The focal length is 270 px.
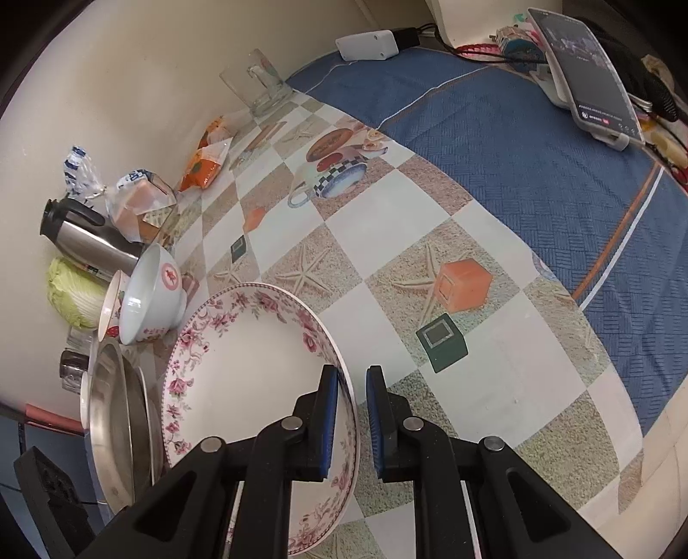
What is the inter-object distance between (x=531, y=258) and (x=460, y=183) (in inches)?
2.71

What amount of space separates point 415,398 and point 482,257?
0.08 metres

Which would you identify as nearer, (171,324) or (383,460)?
(383,460)

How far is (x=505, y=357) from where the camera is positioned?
0.359ft

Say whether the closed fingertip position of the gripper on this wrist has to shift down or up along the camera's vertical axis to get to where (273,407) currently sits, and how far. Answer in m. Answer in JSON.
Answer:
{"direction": "down", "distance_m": 0.027}

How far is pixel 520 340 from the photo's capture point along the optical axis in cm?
10.8

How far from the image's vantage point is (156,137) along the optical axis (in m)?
0.37

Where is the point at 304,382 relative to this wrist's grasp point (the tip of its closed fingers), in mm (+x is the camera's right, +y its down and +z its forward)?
(-26, 8, 15)

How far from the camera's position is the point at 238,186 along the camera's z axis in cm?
28.4

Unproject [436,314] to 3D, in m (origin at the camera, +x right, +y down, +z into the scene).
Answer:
(0.046, 0.006, 0.133)

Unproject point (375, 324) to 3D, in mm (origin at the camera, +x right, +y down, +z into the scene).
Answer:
(15, 12, 148)

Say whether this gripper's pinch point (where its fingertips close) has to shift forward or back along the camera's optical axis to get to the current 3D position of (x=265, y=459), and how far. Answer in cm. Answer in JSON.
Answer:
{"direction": "back", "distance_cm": 7.1}

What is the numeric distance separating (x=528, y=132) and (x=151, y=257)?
0.39 m

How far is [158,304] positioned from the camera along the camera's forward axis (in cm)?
19.8

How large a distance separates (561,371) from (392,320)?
0.10 m

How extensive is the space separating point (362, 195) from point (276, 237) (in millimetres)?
80

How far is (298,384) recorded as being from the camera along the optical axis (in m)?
0.14

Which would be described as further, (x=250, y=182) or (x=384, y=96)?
(x=250, y=182)

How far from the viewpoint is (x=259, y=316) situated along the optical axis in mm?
163

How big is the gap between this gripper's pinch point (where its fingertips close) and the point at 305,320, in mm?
37

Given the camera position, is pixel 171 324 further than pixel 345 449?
Yes

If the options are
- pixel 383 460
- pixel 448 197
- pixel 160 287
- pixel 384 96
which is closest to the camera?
pixel 383 460

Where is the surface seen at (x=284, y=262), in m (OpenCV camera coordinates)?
(-0.049, -0.031, 0.197)

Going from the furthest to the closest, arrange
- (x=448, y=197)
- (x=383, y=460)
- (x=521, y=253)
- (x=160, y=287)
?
(x=160, y=287) → (x=448, y=197) → (x=521, y=253) → (x=383, y=460)

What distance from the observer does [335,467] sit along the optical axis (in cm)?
11.6

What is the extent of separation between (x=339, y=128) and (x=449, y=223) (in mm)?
172

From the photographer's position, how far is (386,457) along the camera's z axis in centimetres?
6.4
